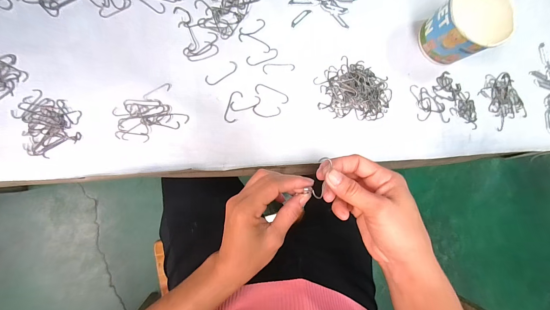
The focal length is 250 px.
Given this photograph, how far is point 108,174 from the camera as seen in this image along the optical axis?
0.311m

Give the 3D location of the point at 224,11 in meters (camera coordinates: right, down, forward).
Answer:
(-0.070, -0.200, 0.348)

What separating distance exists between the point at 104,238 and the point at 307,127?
1.042 m

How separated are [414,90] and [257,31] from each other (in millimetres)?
252

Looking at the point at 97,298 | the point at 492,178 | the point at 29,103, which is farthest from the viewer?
the point at 492,178

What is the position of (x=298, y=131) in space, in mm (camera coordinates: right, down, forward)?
(32, -33, 347)

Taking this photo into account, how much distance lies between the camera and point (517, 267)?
50.03 inches

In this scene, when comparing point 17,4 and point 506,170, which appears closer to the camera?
point 17,4

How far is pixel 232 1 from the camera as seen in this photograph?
0.350 metres

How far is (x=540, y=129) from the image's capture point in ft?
1.322

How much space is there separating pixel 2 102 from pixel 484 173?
1704 millimetres

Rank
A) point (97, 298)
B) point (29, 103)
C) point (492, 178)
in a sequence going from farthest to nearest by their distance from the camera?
point (492, 178) → point (97, 298) → point (29, 103)

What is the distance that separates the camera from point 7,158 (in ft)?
0.966

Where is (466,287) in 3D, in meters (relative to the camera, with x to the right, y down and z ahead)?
(0.872, 0.605, 1.136)

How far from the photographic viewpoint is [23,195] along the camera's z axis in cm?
96.3

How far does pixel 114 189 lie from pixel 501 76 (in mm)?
1201

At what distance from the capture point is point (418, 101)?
15.00 inches

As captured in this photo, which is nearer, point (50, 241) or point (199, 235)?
point (199, 235)

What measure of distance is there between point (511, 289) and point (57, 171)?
1.903 m

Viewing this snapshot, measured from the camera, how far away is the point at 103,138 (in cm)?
31.0

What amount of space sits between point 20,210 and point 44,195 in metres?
0.130

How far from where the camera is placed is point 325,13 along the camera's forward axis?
0.370 m

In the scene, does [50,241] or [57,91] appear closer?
[57,91]
